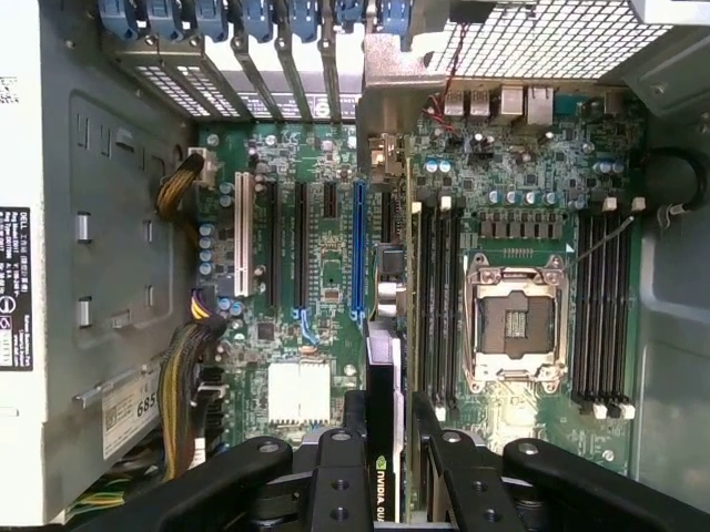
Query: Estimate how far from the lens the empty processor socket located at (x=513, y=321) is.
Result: The distance between the lens and the empty processor socket located at (x=513, y=321) is 31.8 cm.
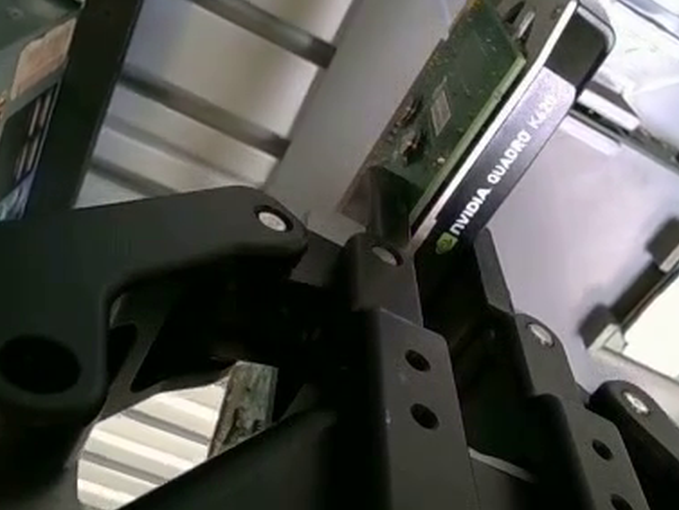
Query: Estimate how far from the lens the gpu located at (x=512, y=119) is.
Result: The distance between the lens and the gpu located at (x=512, y=119) is 12.4 cm.
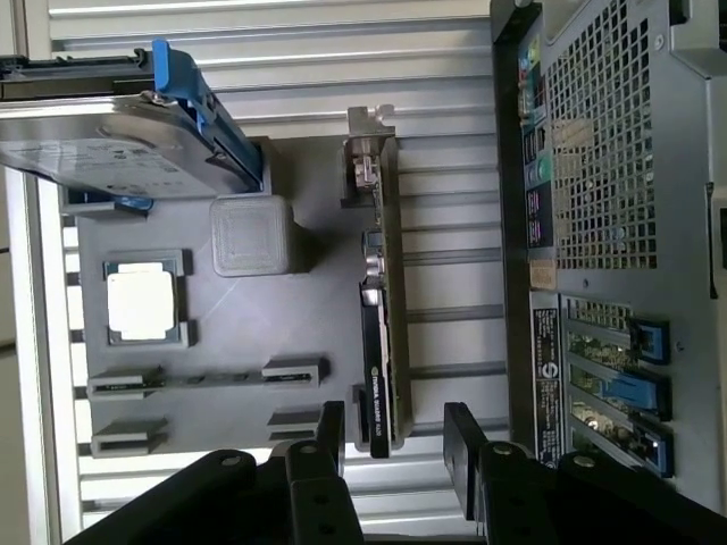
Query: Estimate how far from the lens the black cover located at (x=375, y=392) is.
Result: The distance between the lens and the black cover located at (x=375, y=392) is 23.0 cm.
